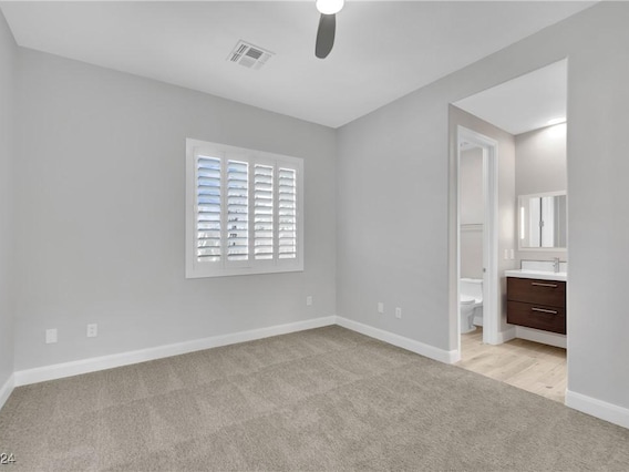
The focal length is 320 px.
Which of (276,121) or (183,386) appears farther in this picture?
(276,121)

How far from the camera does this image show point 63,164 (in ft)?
8.84

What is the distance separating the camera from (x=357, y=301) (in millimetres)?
4203

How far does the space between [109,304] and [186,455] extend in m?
1.75

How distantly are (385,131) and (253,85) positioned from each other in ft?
5.23

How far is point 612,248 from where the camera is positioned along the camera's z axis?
214 centimetres

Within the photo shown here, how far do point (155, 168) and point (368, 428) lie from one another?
9.56ft

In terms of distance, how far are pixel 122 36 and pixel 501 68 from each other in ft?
10.1

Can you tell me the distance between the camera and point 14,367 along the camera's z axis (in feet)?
8.19

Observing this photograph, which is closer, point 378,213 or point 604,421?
point 604,421

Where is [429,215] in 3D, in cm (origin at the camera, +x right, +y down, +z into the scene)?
(118, -21, 330)

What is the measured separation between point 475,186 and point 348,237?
7.09 feet

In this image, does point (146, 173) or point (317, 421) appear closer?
point (317, 421)

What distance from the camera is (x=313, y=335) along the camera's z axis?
3.99 meters

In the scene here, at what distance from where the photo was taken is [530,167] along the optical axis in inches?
153

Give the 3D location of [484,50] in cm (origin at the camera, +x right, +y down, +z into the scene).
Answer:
(142, -156, 270)

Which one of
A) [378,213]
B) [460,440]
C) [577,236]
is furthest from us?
[378,213]

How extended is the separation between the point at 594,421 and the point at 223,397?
2556 millimetres

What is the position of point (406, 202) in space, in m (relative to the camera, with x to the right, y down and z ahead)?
(1.02, -0.37, 3.54)

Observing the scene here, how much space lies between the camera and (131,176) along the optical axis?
9.84 feet

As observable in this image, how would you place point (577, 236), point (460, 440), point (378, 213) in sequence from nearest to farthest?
point (460, 440) < point (577, 236) < point (378, 213)

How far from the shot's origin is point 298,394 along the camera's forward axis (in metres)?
2.46

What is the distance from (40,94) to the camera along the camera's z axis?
2608 mm
